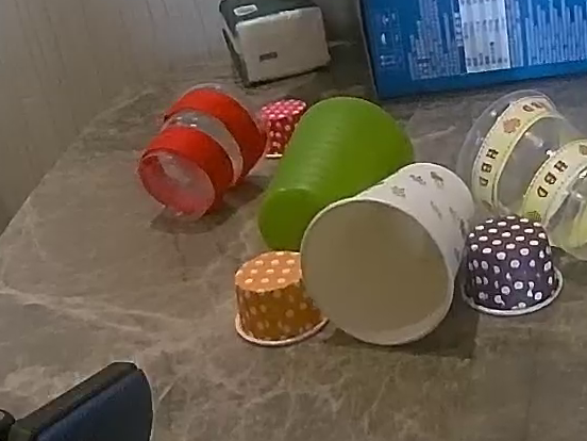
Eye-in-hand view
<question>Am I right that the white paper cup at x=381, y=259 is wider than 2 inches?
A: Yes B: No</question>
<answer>A</answer>
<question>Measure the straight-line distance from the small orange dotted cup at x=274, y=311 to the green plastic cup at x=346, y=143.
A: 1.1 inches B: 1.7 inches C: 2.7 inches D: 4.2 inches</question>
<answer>D</answer>
